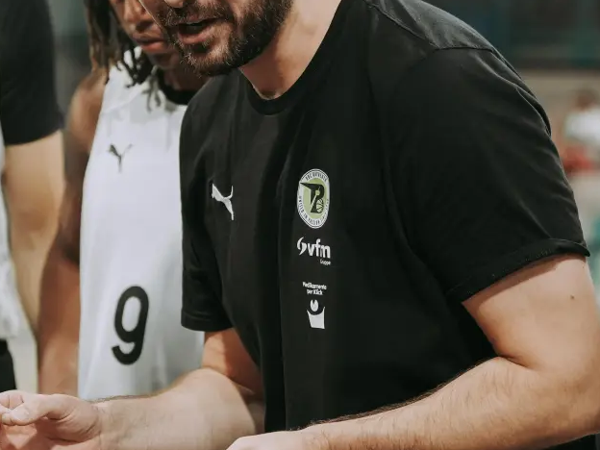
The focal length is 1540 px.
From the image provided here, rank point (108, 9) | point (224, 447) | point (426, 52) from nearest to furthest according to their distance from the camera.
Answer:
point (426, 52) < point (224, 447) < point (108, 9)

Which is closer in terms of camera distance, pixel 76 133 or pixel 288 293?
pixel 288 293

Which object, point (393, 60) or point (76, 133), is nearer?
point (393, 60)

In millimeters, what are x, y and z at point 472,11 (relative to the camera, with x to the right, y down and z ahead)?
(2010, -2494, 17973)

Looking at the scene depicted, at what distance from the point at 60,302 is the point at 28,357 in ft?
21.7

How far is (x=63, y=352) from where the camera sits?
3.34 m

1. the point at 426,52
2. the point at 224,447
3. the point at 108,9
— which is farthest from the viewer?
the point at 108,9

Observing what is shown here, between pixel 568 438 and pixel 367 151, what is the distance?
0.47 metres

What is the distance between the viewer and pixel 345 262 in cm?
213

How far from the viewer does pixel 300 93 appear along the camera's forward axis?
218cm

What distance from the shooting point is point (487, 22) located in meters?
18.0

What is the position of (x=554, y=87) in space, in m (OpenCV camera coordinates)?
(2.95, -1.60, 17.93)

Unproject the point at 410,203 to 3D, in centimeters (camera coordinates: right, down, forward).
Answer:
(15, -3, 207)

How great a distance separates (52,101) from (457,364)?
5.16 ft

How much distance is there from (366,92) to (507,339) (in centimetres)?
39

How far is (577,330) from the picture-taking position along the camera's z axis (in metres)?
1.99

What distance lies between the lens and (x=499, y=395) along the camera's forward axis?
77.8 inches

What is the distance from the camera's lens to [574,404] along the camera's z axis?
199cm

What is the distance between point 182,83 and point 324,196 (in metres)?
0.92

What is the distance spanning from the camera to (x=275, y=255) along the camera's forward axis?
226 centimetres

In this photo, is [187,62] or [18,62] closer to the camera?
[187,62]

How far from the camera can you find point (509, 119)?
6.62ft

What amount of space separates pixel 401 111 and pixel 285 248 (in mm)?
289
